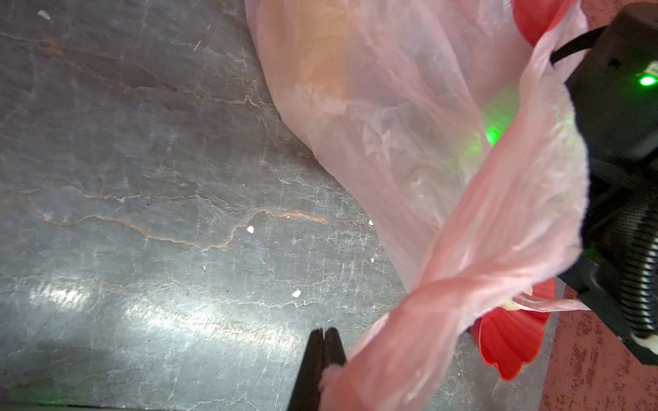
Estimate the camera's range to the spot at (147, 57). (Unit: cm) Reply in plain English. Seen from the camera, the spot at (147, 57) lies at a depth of 18.4 cm.
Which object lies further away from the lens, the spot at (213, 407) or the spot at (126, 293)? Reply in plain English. Of the spot at (213, 407) and the spot at (126, 293), the one farther from the camera is the spot at (213, 407).
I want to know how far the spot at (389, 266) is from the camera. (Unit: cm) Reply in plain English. The image puts the spot at (389, 266) at a depth of 32.6 cm.
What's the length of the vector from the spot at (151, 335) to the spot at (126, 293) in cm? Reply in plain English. The real-world distance between the spot at (151, 335) and the spot at (126, 293) is approximately 3.8 cm.
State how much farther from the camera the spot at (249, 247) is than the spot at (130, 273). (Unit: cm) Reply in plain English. The camera's distance to the spot at (249, 247) is greater than its distance to the spot at (130, 273) by 4.5 cm.
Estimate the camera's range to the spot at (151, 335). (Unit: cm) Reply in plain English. Judging by eye, the spot at (151, 335) is 19.8 cm from the camera.
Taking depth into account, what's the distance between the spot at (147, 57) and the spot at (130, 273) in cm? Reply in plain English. distance from the spot at (147, 57) to the spot at (130, 273) is roughly 15.2 cm
